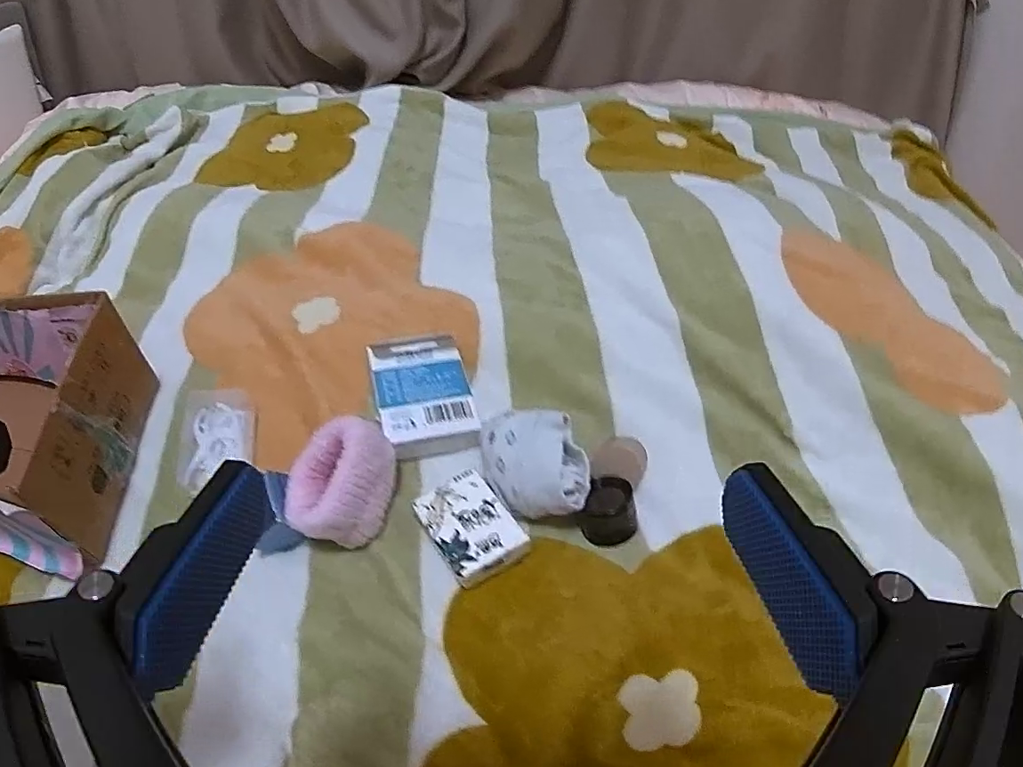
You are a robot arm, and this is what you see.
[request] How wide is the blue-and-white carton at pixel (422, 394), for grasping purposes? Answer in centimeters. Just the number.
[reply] 6.8
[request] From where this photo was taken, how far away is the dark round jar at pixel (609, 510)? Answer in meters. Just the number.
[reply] 0.305
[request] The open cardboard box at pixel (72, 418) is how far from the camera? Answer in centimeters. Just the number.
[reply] 27.0
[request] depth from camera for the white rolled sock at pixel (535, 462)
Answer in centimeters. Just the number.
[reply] 31.1
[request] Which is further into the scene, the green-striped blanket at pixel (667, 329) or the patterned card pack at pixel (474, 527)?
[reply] green-striped blanket
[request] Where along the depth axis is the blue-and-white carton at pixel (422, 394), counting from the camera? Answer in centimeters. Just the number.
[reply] 36.9
